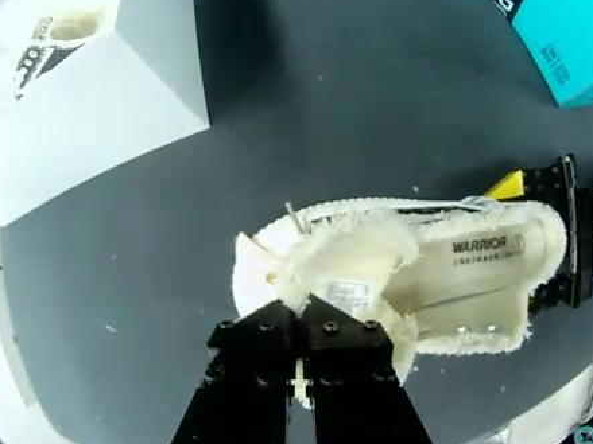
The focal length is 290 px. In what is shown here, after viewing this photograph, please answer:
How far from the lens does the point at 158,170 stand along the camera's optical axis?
236 millimetres

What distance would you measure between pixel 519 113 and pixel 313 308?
285 millimetres

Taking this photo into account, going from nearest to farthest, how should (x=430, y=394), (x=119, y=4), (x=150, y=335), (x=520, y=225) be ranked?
1. (x=119, y=4)
2. (x=520, y=225)
3. (x=430, y=394)
4. (x=150, y=335)

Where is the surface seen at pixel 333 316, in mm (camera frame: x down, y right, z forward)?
(33, 13, 94)

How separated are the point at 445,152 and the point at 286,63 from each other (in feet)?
0.54

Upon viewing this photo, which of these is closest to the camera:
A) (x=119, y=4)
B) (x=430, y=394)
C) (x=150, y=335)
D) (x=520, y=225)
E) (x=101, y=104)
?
(x=119, y=4)

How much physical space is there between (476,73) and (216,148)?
0.877ft

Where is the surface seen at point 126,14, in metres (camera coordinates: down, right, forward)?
(-0.106, -0.091, 0.099)

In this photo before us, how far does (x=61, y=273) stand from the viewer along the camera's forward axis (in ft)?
0.80

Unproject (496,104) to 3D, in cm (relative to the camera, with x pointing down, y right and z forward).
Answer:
(-11.2, 20.0, 21.4)

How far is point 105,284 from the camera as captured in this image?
0.24m

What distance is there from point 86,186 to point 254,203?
19.1cm

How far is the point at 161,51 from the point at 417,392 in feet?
1.09

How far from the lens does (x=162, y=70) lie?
0.14m

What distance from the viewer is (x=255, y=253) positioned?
172 millimetres

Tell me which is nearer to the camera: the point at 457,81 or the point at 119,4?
the point at 119,4

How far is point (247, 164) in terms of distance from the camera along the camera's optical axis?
0.758 feet

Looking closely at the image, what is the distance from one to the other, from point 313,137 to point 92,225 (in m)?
0.24

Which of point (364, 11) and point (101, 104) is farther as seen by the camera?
point (364, 11)

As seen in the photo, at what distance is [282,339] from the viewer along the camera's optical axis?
84 mm

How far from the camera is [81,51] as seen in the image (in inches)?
3.60

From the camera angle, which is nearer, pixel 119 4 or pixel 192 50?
pixel 119 4

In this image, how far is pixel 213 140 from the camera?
0.771 feet
